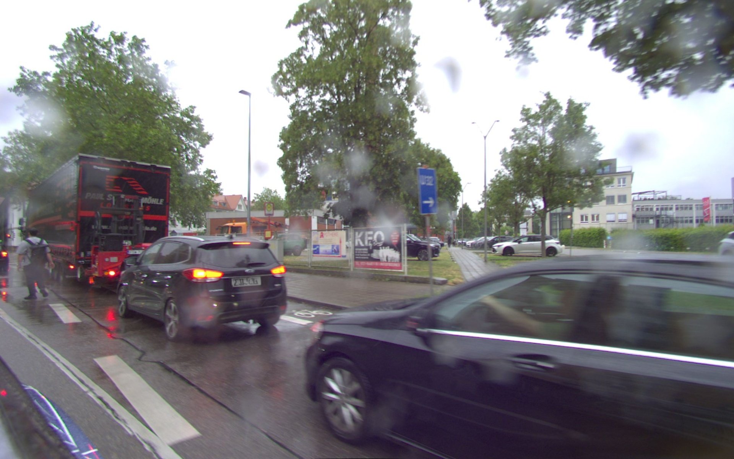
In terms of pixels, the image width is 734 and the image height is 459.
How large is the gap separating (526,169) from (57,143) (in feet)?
102

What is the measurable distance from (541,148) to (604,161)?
129 inches

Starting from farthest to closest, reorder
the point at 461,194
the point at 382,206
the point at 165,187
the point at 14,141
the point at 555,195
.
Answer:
the point at 14,141 → the point at 461,194 → the point at 555,195 → the point at 382,206 → the point at 165,187

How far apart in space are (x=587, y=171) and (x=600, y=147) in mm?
1482

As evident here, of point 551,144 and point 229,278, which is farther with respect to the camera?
point 551,144

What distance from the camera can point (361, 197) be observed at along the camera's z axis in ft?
57.7

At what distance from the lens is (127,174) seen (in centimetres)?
1233

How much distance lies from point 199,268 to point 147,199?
8.76 meters

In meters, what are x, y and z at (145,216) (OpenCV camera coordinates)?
(-6.63, -0.36, 11.68)

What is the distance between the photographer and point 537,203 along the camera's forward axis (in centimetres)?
2166

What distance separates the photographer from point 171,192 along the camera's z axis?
1309 cm

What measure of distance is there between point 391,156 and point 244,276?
10699mm

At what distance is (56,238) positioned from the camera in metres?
10.9

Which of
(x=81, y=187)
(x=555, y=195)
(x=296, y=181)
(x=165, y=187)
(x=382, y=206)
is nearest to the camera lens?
(x=81, y=187)

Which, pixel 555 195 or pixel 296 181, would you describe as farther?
pixel 555 195

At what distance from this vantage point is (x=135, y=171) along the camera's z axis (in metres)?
12.4

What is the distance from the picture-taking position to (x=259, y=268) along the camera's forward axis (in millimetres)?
6071

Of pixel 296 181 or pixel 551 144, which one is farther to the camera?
pixel 551 144

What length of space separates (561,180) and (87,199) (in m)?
20.1

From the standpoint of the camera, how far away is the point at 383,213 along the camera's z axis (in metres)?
17.9

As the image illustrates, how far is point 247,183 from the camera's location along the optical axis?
62.4 feet

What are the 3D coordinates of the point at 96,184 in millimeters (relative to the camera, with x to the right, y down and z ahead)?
(-8022, -1280, 11540)

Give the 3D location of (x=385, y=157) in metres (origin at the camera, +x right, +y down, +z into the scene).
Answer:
(0.96, -2.78, 15.46)
